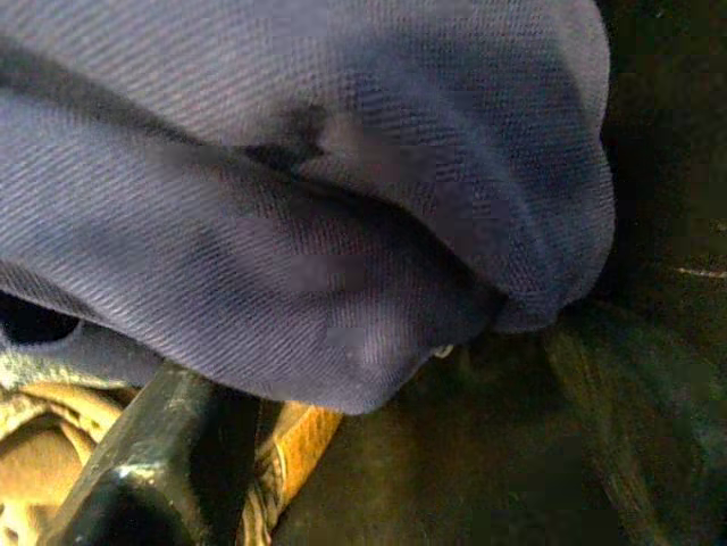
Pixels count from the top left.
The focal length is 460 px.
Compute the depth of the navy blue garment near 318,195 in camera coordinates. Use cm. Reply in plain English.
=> The navy blue garment near 318,195 sits about 6.4 centimeters away.
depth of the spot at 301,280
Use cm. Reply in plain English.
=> I'd say 6.3 centimeters.
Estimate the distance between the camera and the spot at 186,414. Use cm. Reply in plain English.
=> Somewhere near 6.2 centimeters.
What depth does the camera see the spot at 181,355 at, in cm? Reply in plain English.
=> Roughly 6.1 centimeters from the viewpoint.
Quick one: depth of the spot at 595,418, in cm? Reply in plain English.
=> Roughly 7.9 centimeters from the viewpoint.
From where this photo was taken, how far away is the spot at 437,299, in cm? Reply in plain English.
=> Approximately 7.3 centimeters.
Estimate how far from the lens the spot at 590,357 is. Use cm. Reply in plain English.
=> About 7.9 centimeters.
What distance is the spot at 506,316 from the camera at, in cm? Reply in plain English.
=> Close to 7.7 centimeters.
